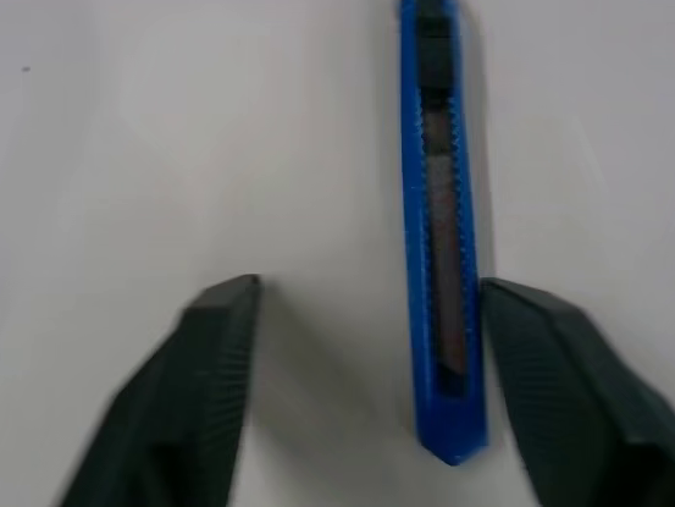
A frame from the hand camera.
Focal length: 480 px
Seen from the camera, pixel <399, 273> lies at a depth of 101 millimetres.
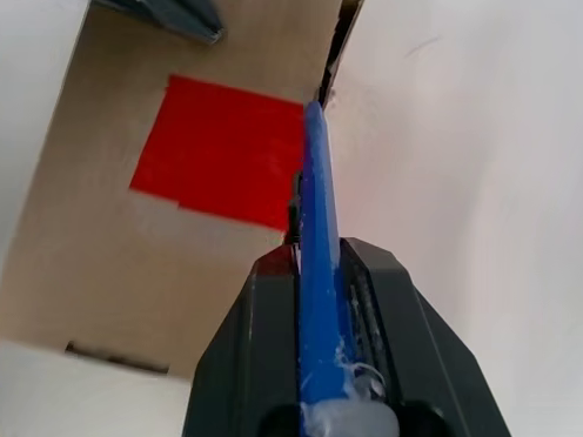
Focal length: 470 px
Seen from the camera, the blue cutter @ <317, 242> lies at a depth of 80 millimetres.
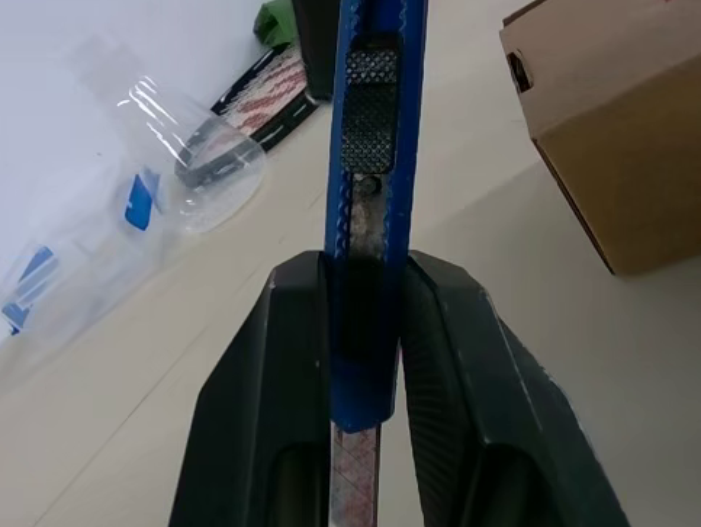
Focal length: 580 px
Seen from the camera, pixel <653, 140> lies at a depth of 148 millimetres.
